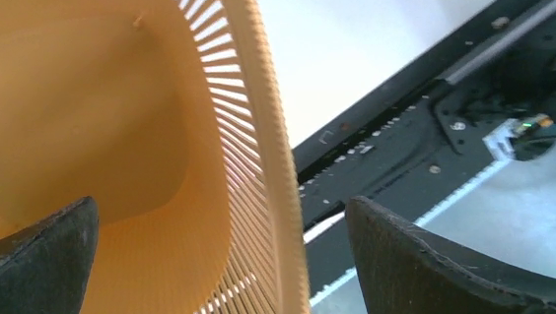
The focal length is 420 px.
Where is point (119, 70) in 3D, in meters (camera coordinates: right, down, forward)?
(-0.152, -0.083, 0.390)

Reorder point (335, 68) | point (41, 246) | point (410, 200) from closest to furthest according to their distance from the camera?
point (41, 246) → point (335, 68) → point (410, 200)

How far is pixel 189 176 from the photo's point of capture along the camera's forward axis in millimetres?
424

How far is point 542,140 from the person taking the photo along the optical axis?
53.2 cm

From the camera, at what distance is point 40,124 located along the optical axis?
1.249 ft

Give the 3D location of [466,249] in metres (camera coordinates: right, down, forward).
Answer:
(0.042, 0.021, 0.101)

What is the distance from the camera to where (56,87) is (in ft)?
1.239

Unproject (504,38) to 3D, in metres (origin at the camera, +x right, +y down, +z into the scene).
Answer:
(0.241, -0.128, 0.487)

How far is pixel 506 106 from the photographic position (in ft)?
1.624

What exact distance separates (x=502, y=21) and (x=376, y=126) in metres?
0.182

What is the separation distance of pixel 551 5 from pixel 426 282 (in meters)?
0.517

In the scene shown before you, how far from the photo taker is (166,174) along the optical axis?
0.423 meters

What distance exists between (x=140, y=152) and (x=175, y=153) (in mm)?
35

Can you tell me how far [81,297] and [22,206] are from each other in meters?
0.324

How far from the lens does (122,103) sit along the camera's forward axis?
39.7cm

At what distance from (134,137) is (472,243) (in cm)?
41.9

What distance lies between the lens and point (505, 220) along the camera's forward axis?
0.549 m

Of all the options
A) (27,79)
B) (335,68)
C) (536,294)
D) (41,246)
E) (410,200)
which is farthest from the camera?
(410,200)

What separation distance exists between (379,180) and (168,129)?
239 mm

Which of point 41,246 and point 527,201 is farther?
point 527,201

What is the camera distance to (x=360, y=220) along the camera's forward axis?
13.9 cm

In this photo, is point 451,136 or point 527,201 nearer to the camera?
point 451,136

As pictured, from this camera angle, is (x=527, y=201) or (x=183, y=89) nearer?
(x=183, y=89)
